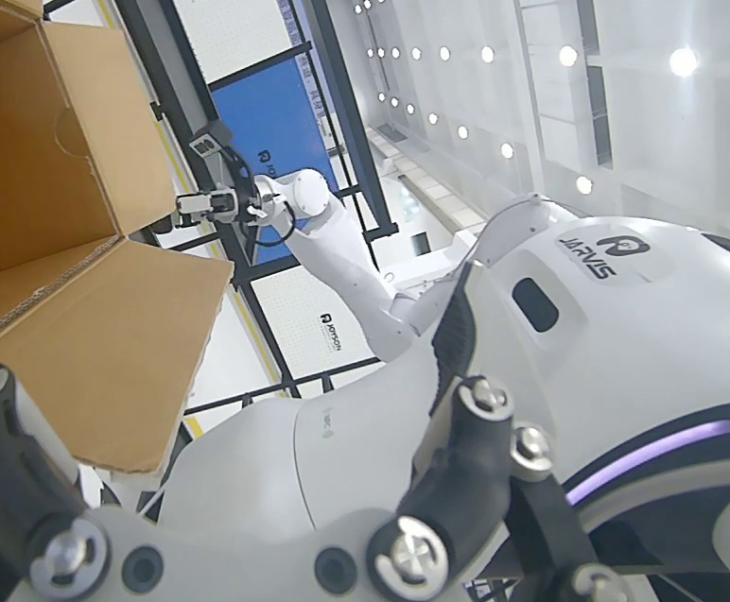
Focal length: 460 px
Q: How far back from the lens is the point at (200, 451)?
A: 553 millimetres
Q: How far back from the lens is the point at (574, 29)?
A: 4778 millimetres
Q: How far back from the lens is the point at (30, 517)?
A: 57 millimetres
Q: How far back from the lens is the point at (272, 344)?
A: 3698 millimetres
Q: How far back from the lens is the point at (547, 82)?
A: 5282 millimetres
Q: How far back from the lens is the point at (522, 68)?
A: 5397 millimetres
